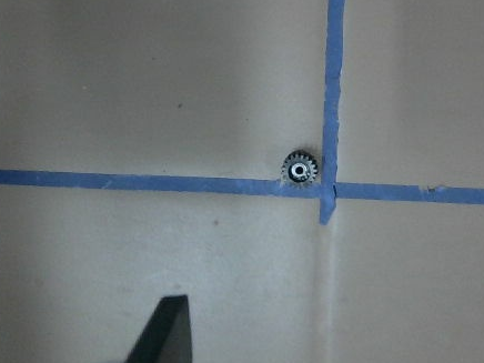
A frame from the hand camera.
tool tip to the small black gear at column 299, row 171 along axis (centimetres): 15.8
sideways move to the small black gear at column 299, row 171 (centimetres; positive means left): 1.6
